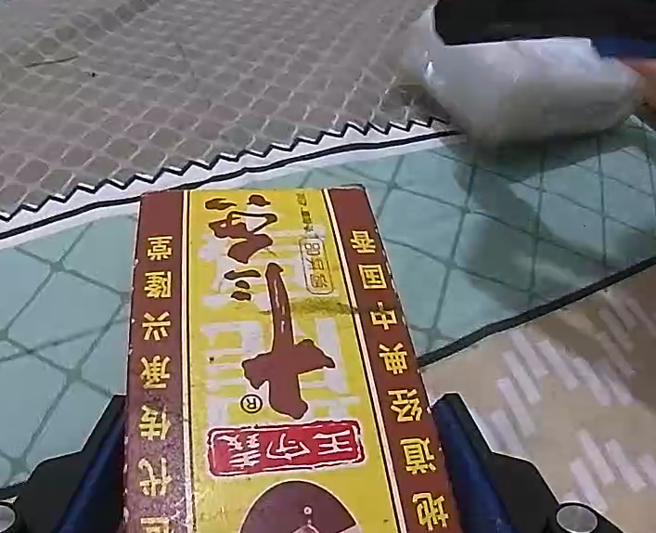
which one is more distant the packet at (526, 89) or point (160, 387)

the packet at (526, 89)

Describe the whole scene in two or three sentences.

A patterned cloth in grey-brown, pale green and beige sections, separated by dark lines and a zigzag border, fills the background. In the foreground, a yellow box with maroon side bands and Chinese characters is between two dark gripper fingers. At the upper right there is a whitish plastic-wrapped item with a dark object above it and part of what looks like a hand at the edge.

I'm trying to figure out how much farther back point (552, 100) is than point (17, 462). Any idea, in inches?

roughly 3.3 inches

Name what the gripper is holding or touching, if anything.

A yellow and maroon box with Chinese lettering

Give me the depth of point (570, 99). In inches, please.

roughly 7.9 inches

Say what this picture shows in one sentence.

A yellow and maroon box with Chinese writing sits between the jaws of a gripper, above a patterned fabric surface with a whitish plastic-wrapped item at the upper right.

